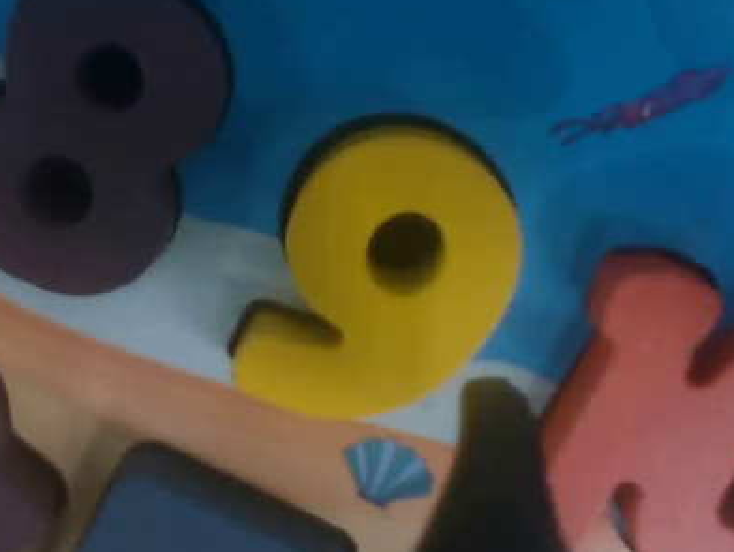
<question>Camera-to-point (55, 333) range?</question>
<answer>14.1 cm</answer>
<question>I want to know how far point (492, 414) is from the camera.</question>
<answer>10.5 cm</answer>
<question>How far does point (107, 492) lie from the point of view of this shot?</question>
<answer>14.2 cm</answer>
<question>Give me the range from the camera to point (158, 490).</question>
<answer>14.0 cm</answer>
<question>Compute the depth of point (342, 237) in camera coordinates.</question>
<answer>13.0 cm</answer>
